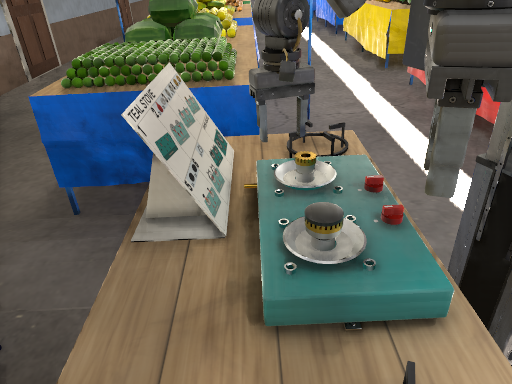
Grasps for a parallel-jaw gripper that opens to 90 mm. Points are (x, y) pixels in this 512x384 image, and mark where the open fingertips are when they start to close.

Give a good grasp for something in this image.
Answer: [[362, 279], [375, 253]]

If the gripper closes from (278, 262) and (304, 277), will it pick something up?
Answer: Yes

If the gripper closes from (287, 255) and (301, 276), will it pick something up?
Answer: No

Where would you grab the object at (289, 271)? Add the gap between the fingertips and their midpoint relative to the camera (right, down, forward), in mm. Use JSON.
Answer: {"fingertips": [[275, 262], [305, 279]], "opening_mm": 58, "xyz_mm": [51, 117, 563]}

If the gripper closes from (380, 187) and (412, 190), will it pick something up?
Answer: No

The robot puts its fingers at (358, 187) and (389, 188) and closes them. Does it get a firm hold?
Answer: Yes

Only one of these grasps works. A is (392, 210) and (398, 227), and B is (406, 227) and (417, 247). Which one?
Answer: A

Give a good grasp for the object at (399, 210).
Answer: [[376, 218], [408, 220]]

